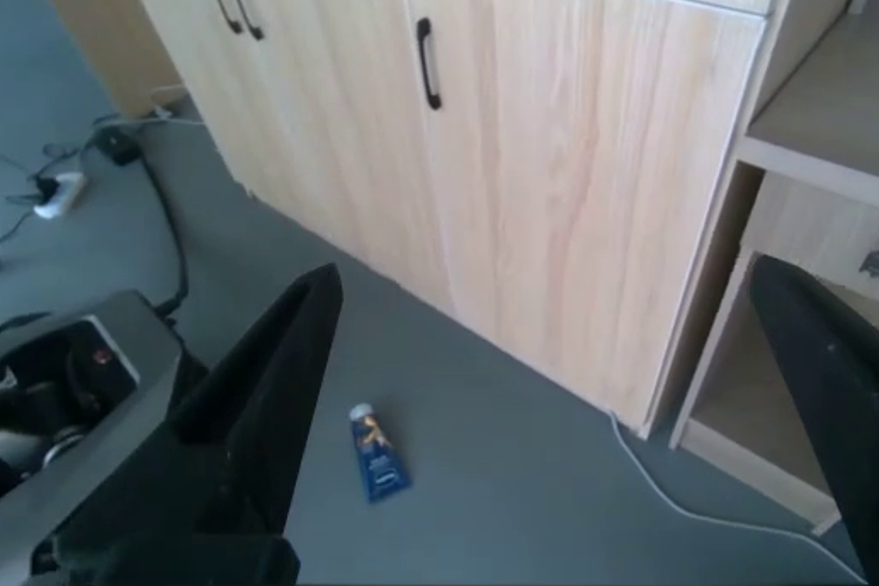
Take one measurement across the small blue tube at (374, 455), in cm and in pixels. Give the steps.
Actual span: about 18.0 cm
Opposite edges: (354, 407), (390, 493)
Apparent span = sqrt((390 - 354)^2 + (493 - 407)^2) = 93 px
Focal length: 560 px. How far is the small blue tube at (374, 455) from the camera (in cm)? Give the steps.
Distance from the camera = focal length * actual span / apparent span = 560 * 18.0 / 93 = 108.4 cm
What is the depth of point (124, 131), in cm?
167.6
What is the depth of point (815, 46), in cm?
64.3
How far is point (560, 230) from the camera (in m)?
0.809
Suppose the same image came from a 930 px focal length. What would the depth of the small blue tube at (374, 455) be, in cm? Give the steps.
Distance from the camera = focal length * actual span / apparent span = 930 * 18.0 / 93 = 180.0 cm
